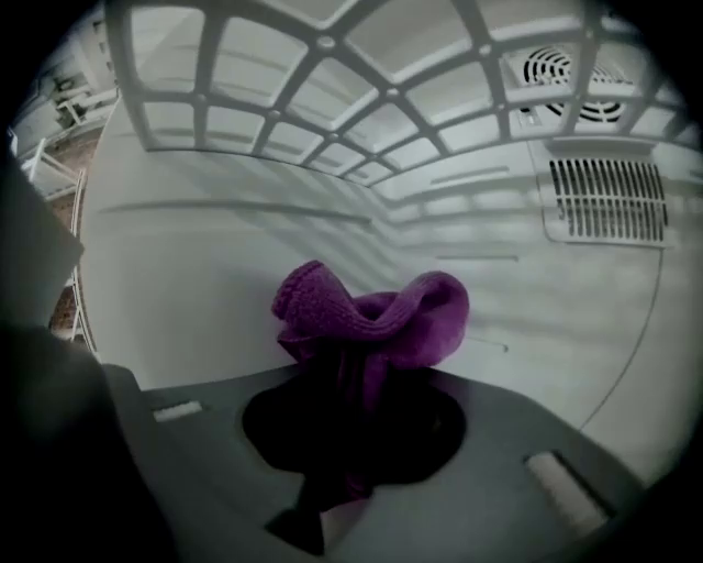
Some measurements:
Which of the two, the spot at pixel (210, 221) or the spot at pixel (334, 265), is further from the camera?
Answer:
The spot at pixel (334, 265).
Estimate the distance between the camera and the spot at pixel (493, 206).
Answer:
Around 3.4 inches.
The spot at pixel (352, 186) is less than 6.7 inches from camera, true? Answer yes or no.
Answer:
Yes.
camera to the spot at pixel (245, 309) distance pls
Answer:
Around 3.0 inches.
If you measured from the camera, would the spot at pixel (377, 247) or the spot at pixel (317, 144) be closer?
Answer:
The spot at pixel (317, 144).
